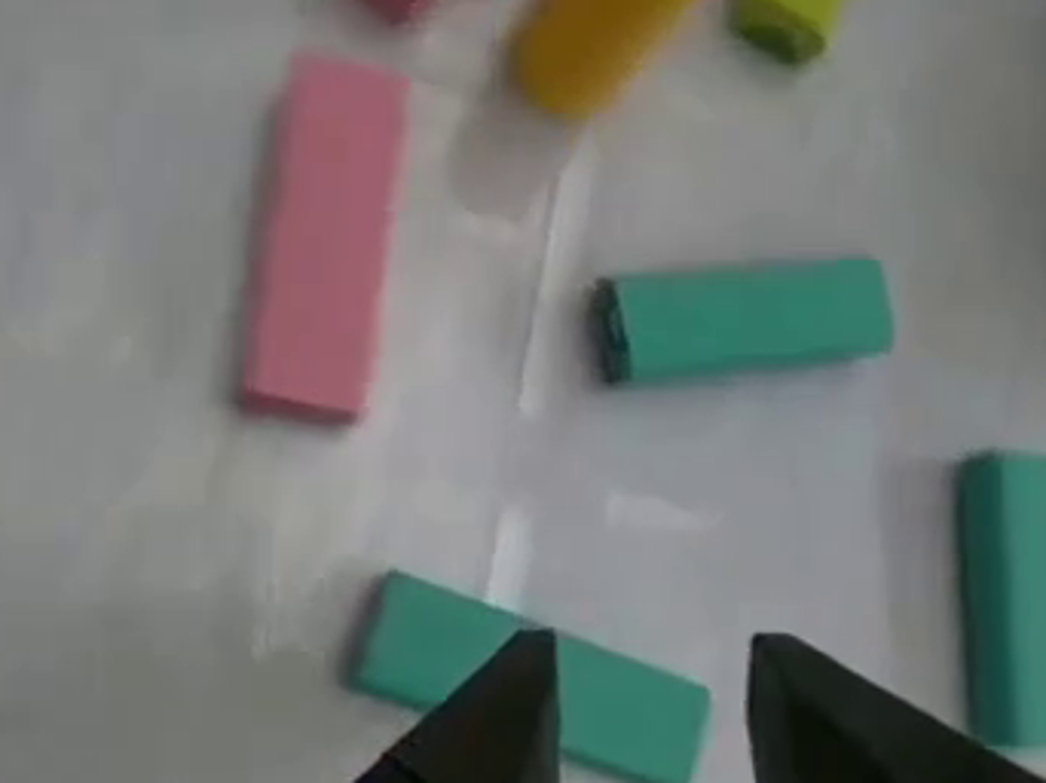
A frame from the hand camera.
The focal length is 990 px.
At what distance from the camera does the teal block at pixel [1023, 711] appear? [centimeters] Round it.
approx. 24 cm
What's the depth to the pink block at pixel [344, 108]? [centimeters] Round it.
approx. 20 cm
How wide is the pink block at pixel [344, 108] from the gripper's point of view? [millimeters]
approx. 24 mm
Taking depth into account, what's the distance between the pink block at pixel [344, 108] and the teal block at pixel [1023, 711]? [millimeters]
approx. 211 mm
